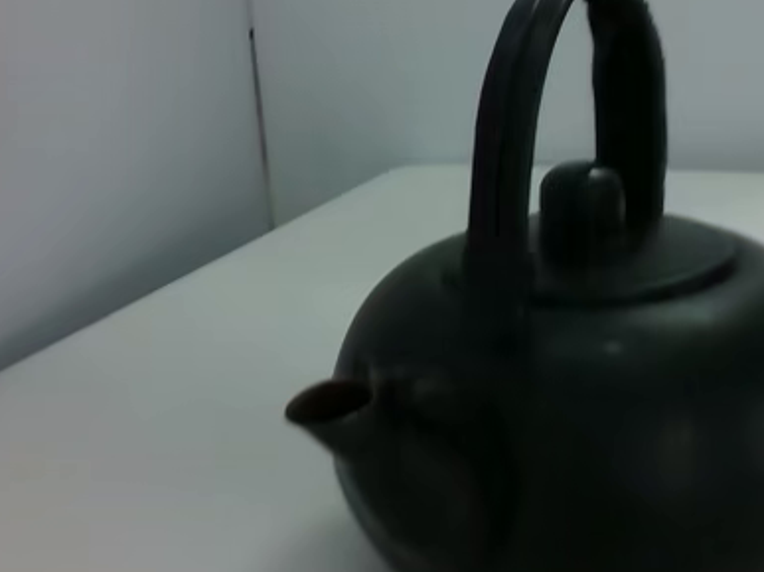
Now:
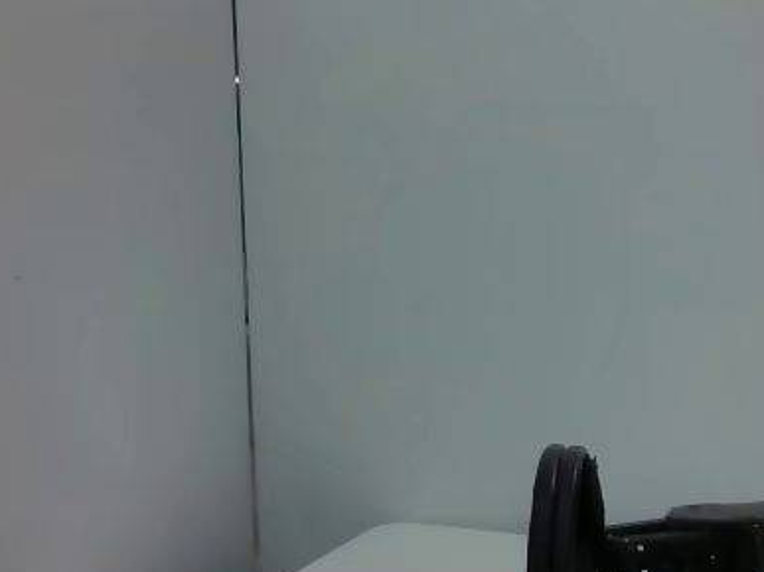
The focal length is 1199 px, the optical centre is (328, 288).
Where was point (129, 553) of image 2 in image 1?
[111, 195]
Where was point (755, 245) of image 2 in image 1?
out of view
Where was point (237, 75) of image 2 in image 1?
out of view
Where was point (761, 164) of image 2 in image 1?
out of view
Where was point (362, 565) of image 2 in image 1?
[376, 205]
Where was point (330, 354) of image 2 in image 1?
out of view
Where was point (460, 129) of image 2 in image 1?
out of view
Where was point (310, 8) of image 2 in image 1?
out of view
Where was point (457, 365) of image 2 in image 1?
out of view
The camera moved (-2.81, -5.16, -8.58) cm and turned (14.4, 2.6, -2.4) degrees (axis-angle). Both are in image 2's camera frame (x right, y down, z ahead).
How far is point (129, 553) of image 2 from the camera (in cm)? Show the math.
Match in image 1: (111, 195)
Lens distortion: small
With the camera's turn undone = (111, 195) rotated by (-14.4, -2.6, 2.4) degrees = (49, 489)
Parallax in x = 49 - 129 = -80 px
Pixels from centre = 49 - 328 = -279 px
Depth = (focal length * move right - pixels from centre * move ahead) / parallax = (1199 * (-2.81) - (-279) * (-8.58)) / (-80) = (-3369.19 - 2393.82) / (-80) = -5763.01 / (-80) = 72.0 cm
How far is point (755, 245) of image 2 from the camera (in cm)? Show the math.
Match in image 1: out of view, so can't triangulate
Depth by eye: about 77.0 cm
